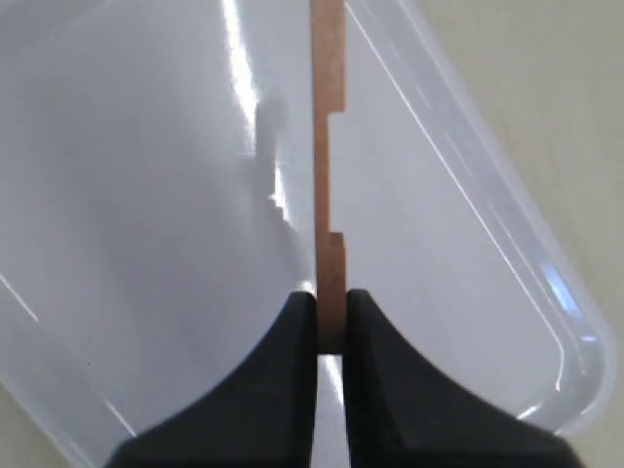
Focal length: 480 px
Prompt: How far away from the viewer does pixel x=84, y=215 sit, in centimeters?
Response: ~17.4 centimeters

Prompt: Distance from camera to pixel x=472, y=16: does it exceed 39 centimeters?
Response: no

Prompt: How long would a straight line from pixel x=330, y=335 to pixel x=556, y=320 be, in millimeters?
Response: ~151 millimeters

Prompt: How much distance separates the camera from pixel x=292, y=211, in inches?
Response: ~7.4 inches

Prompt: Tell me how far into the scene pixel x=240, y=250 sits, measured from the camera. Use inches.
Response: ~7.3 inches

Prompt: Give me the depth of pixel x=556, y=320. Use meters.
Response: ~0.210 meters

